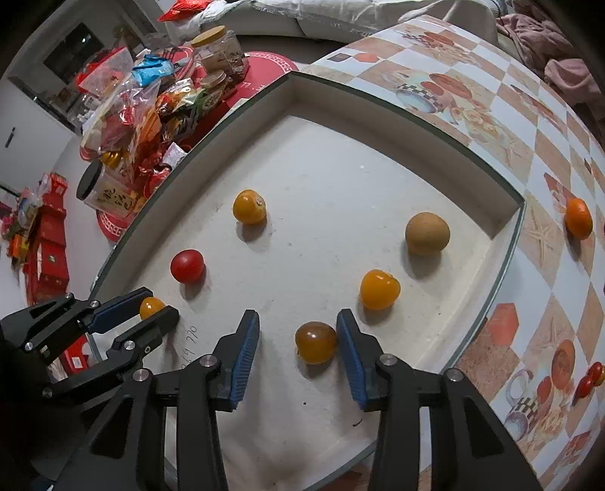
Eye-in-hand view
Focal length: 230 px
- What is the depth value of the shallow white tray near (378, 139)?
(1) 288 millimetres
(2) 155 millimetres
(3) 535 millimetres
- (2)
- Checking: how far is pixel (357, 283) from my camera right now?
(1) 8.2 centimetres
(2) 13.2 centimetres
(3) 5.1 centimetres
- (2)
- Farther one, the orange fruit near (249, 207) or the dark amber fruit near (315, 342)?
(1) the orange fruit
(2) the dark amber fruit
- (1)
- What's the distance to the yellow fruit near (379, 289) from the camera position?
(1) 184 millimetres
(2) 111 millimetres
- (2)
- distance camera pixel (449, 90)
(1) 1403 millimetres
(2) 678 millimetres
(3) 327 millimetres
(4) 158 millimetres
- (4)
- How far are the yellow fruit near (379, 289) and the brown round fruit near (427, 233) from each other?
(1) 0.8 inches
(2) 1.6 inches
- (2)
